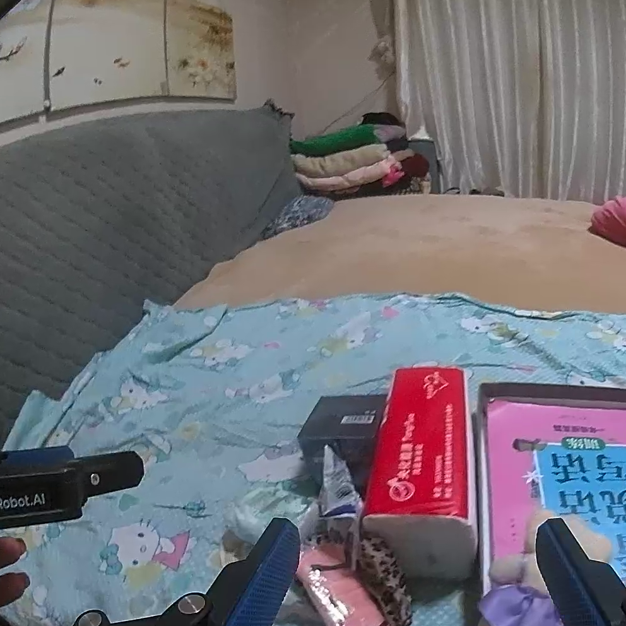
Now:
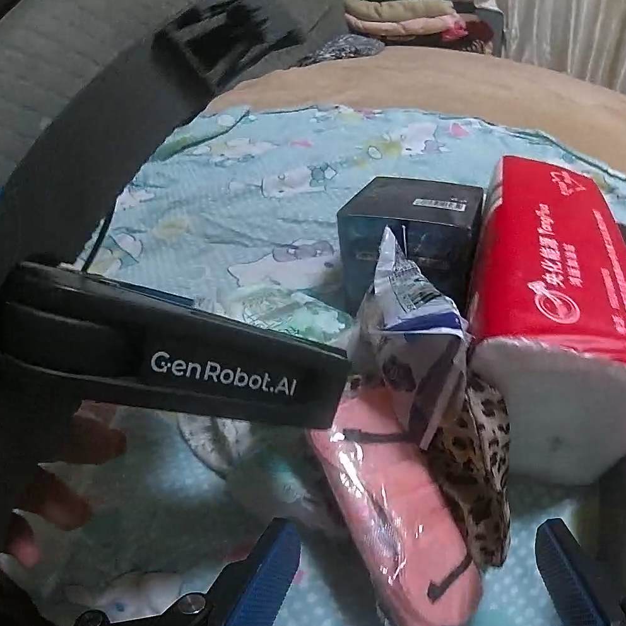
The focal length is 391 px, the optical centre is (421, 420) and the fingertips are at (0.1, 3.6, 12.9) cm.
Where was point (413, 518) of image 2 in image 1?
[350, 604]
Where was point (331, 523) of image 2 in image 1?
[313, 613]
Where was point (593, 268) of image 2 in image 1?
[431, 458]
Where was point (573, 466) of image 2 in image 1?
[448, 569]
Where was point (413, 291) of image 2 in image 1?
[339, 489]
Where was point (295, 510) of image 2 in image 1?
[294, 609]
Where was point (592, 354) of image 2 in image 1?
[417, 514]
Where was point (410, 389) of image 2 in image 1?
[341, 542]
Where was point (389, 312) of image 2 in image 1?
[328, 503]
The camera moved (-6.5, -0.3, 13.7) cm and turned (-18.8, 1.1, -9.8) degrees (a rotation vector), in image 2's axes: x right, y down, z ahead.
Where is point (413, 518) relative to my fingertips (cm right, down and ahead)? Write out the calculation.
In image 1: (350, 604)
Lens distortion: too large to triangulate
Depth ≈ 13.2 cm
Right of the camera = (x - centre x) * depth / focal length = (413 - 421) * 13.2 / 391 = -0.3 cm
Down from the camera = (y - centre y) * depth / focal length = (518 - 420) * 13.2 / 391 = 3.3 cm
From the fingertips = (right, down, depth) - fingertips = (-0.3, 3.3, 13.2) - (0.1, 3.6, 12.9) = (-0.4, -0.3, 0.3) cm
Between the fingers? yes
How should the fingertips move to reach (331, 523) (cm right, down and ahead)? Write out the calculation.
In image 1: (313, 613)
Lens distortion: too large to triangulate
Depth ≈ 14.2 cm
Right of the camera ≈ -3.4 cm
Down from the camera ≈ 3.9 cm
From the fingertips = (right, down, depth) - fingertips = (-3.4, 3.9, 14.2) - (0.1, 3.6, 12.9) = (-3.5, 0.3, 1.3) cm
Between the fingers? maybe
